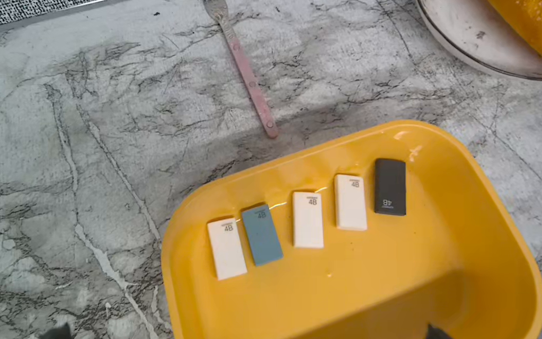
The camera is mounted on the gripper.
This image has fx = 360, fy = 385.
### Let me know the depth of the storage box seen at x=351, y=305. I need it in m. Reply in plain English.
Relative to the camera, the storage box seen at x=351, y=305 sits at a depth of 0.301 metres.

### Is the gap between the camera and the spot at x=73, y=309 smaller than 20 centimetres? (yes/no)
No

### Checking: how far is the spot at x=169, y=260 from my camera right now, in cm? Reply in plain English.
The range from the camera to the spot at x=169, y=260 is 24.4 centimetres.

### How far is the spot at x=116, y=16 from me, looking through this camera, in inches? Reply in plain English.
In camera coordinates, the spot at x=116, y=16 has a depth of 14.9 inches.

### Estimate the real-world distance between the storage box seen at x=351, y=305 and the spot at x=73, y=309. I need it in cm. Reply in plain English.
A string stretched from the storage box seen at x=351, y=305 to the spot at x=73, y=309 would measure 22.6 centimetres.

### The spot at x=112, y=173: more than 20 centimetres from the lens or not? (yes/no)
Yes

